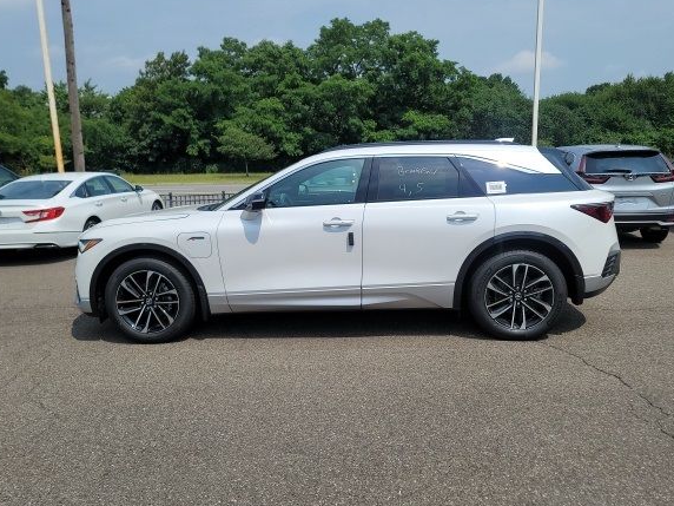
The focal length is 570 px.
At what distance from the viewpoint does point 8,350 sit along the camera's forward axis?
5004 millimetres

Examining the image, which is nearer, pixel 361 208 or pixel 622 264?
pixel 361 208

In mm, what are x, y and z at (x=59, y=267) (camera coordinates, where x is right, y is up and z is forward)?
(-4374, -222, 9004)

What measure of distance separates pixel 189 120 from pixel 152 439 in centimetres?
5397

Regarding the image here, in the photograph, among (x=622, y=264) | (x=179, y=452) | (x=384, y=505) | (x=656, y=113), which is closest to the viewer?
(x=384, y=505)

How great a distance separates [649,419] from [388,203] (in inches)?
98.9

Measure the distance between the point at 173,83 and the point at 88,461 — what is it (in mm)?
56362

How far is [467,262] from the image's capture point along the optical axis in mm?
4827

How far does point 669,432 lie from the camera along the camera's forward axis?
3.22 metres

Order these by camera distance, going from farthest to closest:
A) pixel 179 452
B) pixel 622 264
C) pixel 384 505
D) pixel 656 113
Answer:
pixel 656 113, pixel 622 264, pixel 179 452, pixel 384 505

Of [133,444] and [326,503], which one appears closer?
[326,503]

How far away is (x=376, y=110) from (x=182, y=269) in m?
50.1

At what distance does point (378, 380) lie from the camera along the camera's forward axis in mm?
4079

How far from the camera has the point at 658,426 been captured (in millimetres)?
3298

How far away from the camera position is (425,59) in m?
50.5

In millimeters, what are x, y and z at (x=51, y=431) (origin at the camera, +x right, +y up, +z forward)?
(-1742, -1085, 3478)

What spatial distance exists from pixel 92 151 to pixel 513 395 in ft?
179

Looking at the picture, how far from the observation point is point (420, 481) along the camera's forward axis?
9.29 ft

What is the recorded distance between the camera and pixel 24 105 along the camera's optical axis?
55.4 meters

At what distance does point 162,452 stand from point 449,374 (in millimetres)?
2055

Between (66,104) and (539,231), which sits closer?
(539,231)

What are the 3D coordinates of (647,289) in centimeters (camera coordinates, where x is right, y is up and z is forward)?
(358, -42, 653)

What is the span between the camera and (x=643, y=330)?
5048mm
